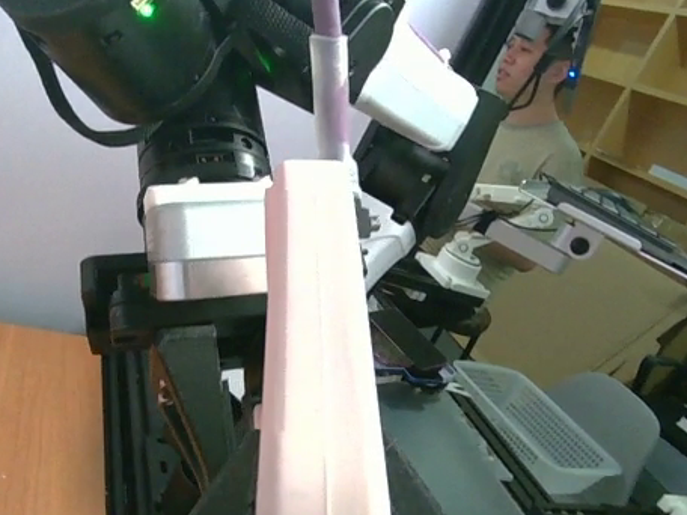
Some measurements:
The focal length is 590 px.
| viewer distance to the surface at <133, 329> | 0.183 meters. |
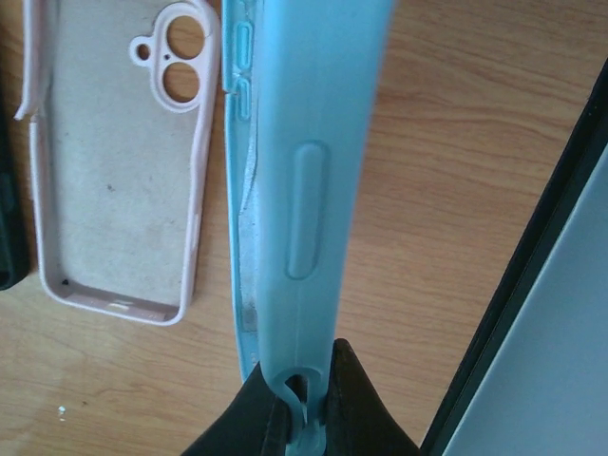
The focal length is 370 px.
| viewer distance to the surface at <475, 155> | 0.164 meters. |
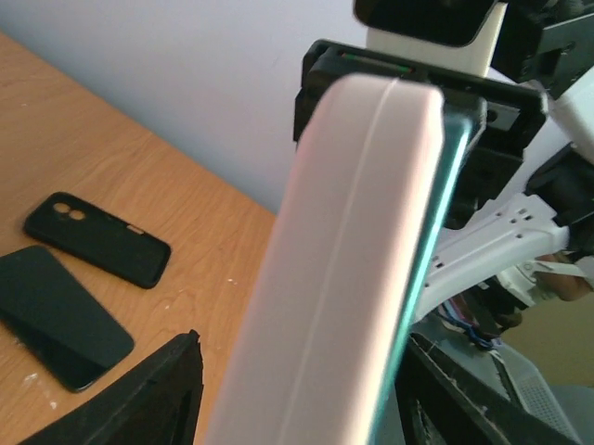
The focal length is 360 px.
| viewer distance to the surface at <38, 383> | 0.294 meters. |
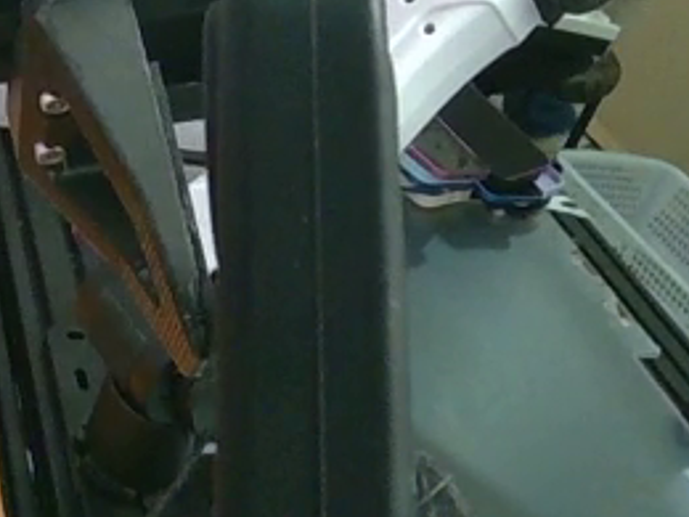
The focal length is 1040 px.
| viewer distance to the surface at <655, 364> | 0.877 meters. |
